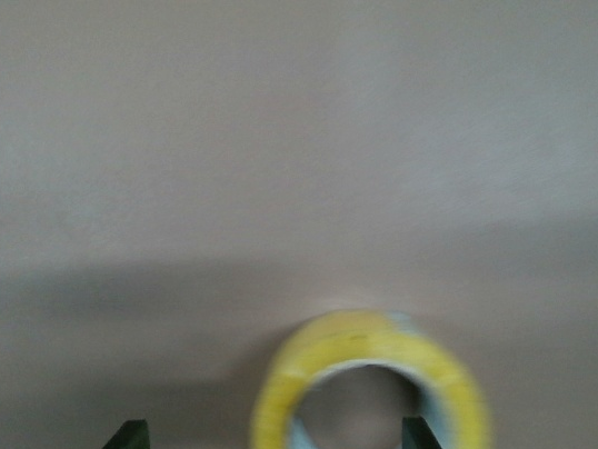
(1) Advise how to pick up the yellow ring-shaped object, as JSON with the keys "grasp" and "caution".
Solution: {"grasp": "pinch the ring wall with one finger inside the hole and one outside, or grip across its outer sides", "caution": "use moderate force so the ring isn't crushed"}
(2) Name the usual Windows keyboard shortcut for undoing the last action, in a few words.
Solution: Ctrl+Z
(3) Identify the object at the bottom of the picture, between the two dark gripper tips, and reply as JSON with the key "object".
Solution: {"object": "roll of yellow tape"}
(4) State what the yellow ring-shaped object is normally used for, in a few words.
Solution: sticking or sealing things
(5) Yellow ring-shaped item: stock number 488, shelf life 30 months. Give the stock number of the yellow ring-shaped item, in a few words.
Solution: 488
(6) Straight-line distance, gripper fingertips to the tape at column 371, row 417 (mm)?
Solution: around 92 mm
